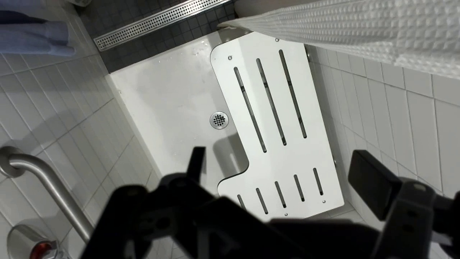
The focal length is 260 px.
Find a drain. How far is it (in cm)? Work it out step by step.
Location: (219, 120)
Edge pixels: (219, 111), (219, 129)
Apparent size = 129 - 111 = 18 px
Real size ~ 11.0 cm
Depth = focal length * real size / apparent size = 260 * 11.0 / 18 = 158.9 cm
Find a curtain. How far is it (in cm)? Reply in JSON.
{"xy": [359, 28], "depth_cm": 29.4}
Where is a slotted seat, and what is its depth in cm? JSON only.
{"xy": [293, 151], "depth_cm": 108.9}
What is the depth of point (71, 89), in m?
1.05
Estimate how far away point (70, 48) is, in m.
0.91
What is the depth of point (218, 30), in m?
1.42
